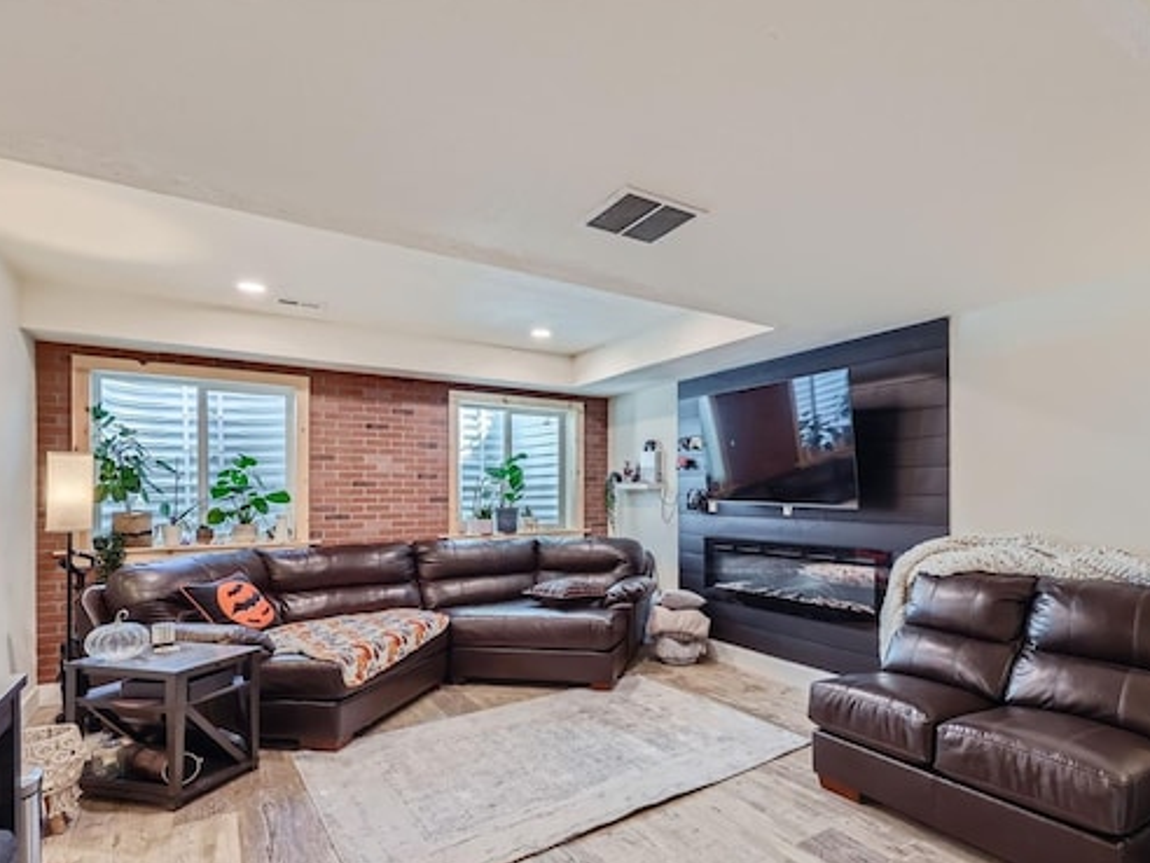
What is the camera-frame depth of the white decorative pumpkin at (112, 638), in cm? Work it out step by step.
Opposite edges: (82, 642), (151, 642)
Actual size across the line of sight ≈ 29.9 cm
Size in the image = 151 - 82 = 69 px
Focal length ≈ 660 px
Distance = focal length × actual size / size in the image = 660 × 29.9 / 69 = 286.0 cm
